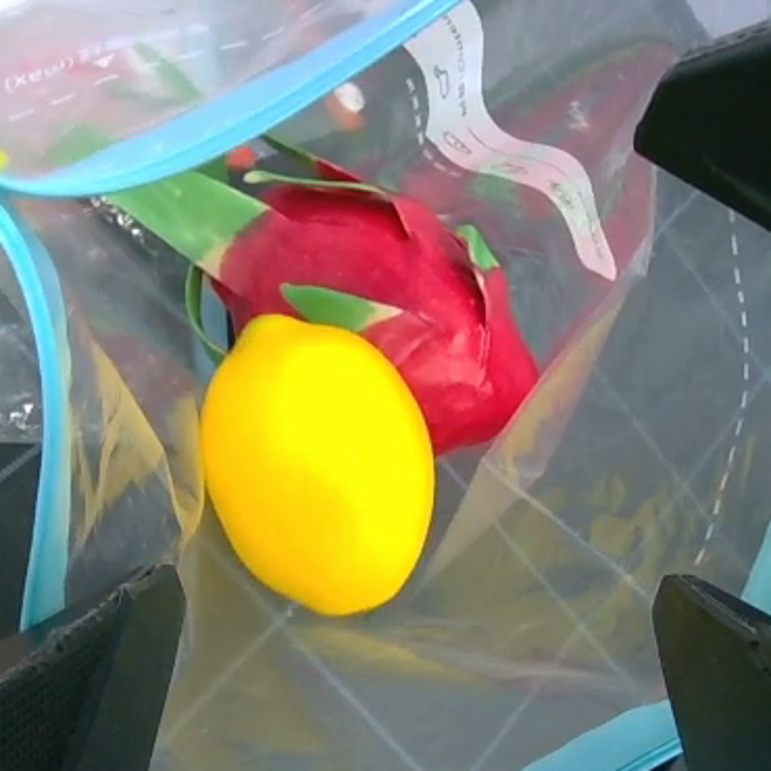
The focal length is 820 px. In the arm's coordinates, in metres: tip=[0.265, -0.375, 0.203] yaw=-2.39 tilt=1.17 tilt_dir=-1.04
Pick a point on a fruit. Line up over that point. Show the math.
Fruit: pixel (315, 436)
Going straight down, the gripper lands at: (202, 639)
Gap right in the image: about 0.009 m
Gap up in the image: about 0.053 m
Image right, in the arm's axes = (cos(yaw), sin(yaw)) = (cos(-2.39), sin(-2.39)) = (-0.731, -0.683)
Image up, in the arm's axes = (-sin(yaw), cos(yaw)) = (0.683, -0.731)
Move = gap right * image right + gap up * image up = 0.009 * (-0.731, -0.683) + 0.053 * (0.683, -0.731) = (0.030, -0.045) m
Target = tip + move = (0.265, -0.375) + (0.030, -0.045) = (0.295, -0.420) m
Length of the move = sqrt(0.030^2 + (-0.045)^2) = 0.054 m
Lined up before the move (within 0.02 m)? 0.054 >= 0.02, so no
